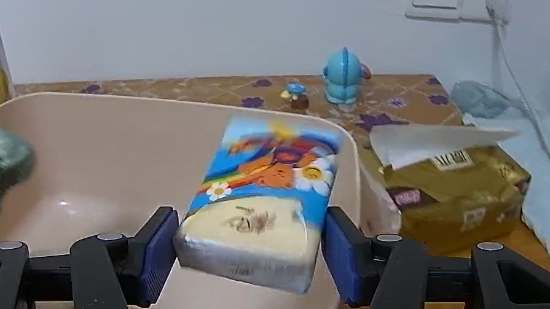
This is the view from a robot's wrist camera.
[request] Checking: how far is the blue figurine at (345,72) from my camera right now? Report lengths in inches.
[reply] 21.5 in
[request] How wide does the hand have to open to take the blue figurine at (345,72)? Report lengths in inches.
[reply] 1.8 in
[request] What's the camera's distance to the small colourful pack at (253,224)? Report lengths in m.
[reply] 0.124 m
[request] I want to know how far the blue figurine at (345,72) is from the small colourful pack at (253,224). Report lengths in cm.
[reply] 44.3 cm
